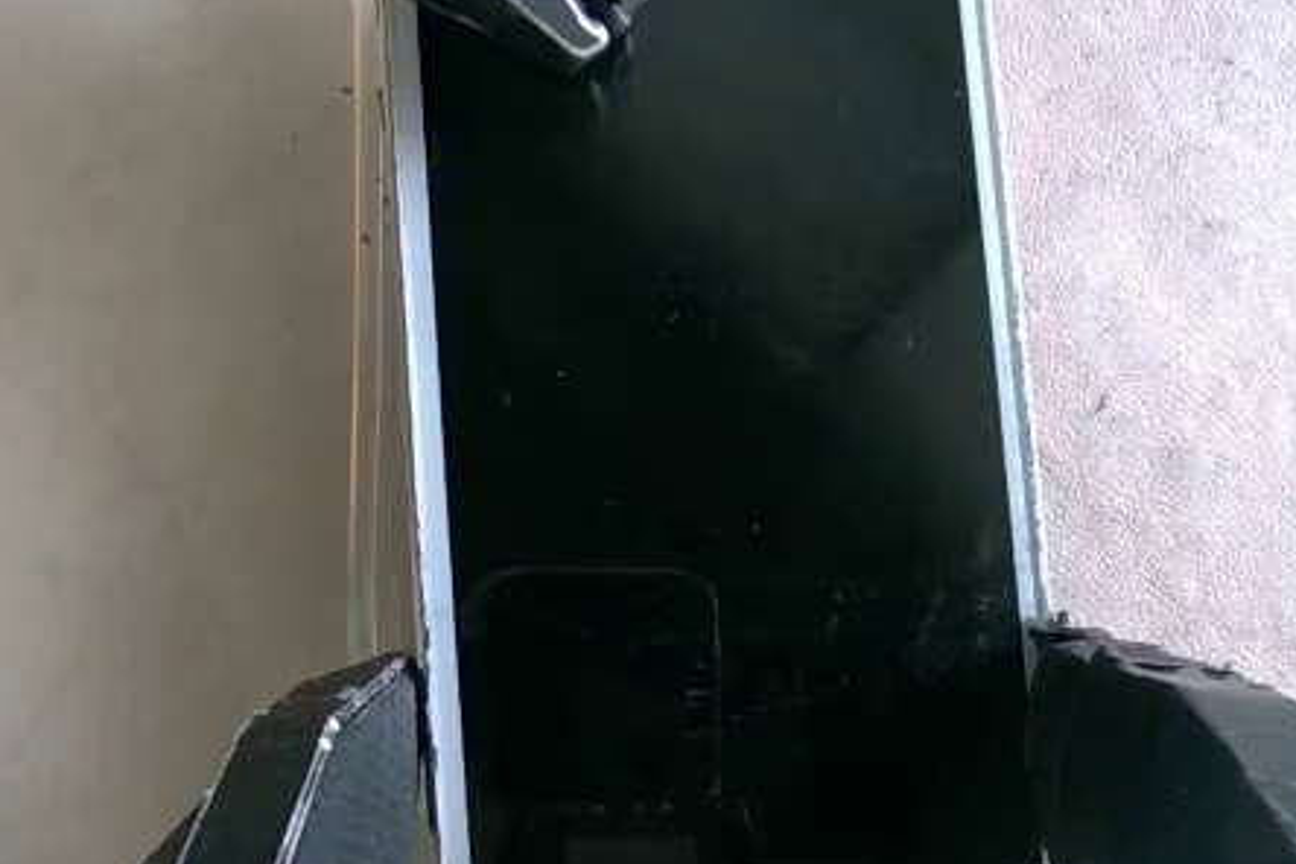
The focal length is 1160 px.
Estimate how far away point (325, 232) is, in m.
0.123
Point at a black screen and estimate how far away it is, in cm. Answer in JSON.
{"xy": [722, 456], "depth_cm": 9.8}
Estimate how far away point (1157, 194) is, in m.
0.131
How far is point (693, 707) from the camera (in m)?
0.096
